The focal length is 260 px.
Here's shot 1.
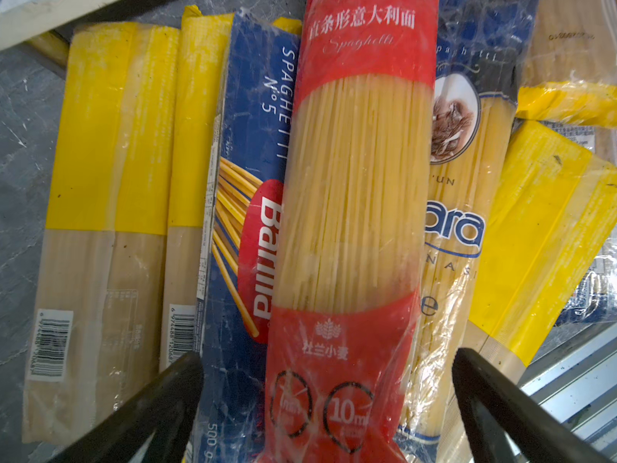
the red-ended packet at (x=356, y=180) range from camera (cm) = 12
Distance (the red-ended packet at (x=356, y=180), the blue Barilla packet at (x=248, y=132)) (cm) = 7
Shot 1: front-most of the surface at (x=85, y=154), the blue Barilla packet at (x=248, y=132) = blue Barilla packet at (x=248, y=132)
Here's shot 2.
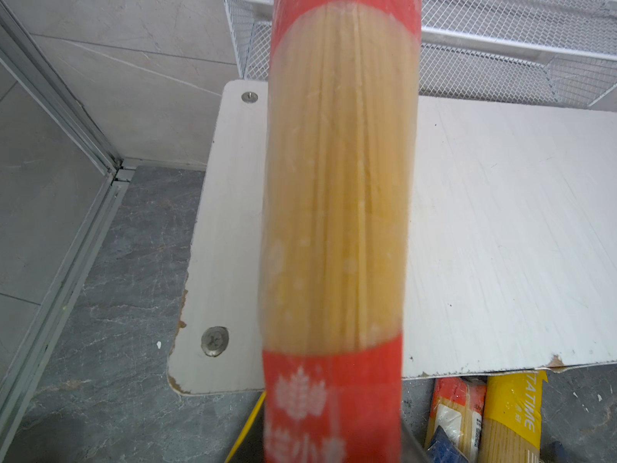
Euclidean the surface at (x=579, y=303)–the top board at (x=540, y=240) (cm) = 4
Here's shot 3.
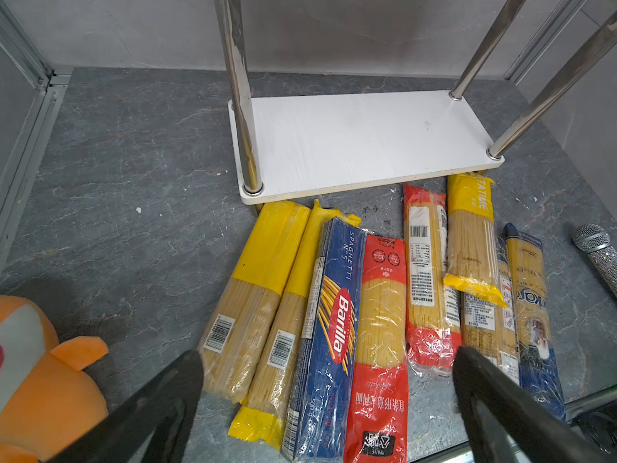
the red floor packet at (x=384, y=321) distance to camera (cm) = 36
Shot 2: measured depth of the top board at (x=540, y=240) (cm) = 16
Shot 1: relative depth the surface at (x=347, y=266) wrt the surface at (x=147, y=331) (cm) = -6
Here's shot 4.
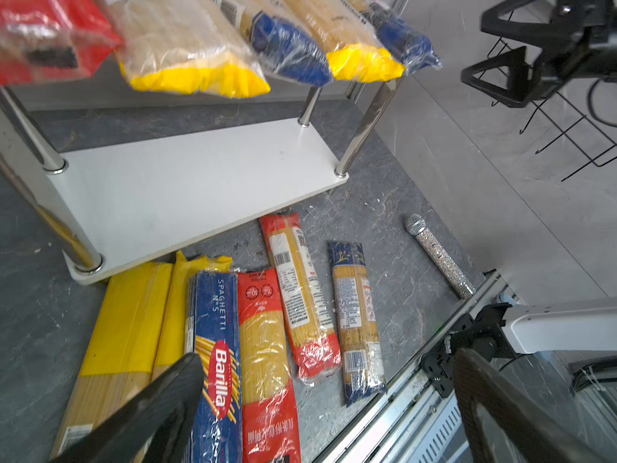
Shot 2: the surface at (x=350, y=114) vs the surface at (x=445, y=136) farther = surface at (x=445, y=136)
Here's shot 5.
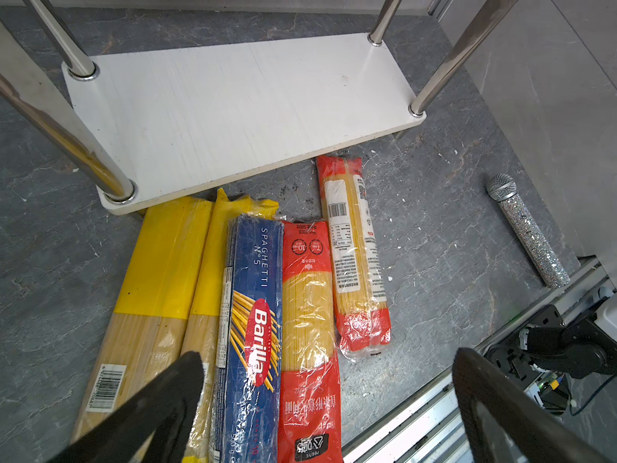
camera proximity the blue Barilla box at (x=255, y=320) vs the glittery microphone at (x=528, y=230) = blue Barilla box
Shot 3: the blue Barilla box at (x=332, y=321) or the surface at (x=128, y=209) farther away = surface at (x=128, y=209)
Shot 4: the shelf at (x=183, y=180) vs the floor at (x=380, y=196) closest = shelf
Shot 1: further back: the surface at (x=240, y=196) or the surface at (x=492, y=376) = surface at (x=240, y=196)
